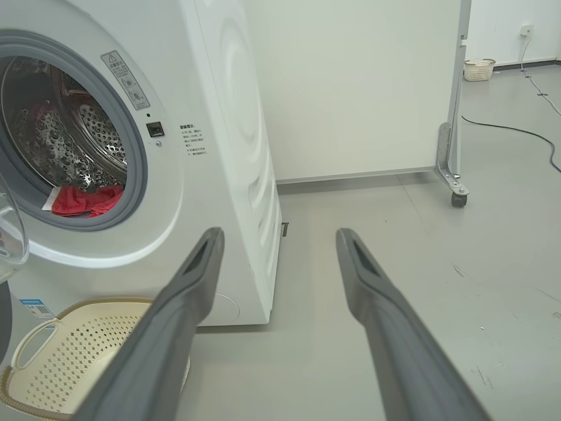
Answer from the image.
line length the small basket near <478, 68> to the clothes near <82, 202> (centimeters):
261.2
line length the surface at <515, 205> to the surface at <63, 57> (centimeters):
110.1
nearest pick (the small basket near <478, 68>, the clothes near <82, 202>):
clothes
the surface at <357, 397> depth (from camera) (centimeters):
46.1
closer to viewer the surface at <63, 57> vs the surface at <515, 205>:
surface at <63, 57>
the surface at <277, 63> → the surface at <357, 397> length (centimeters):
85.4
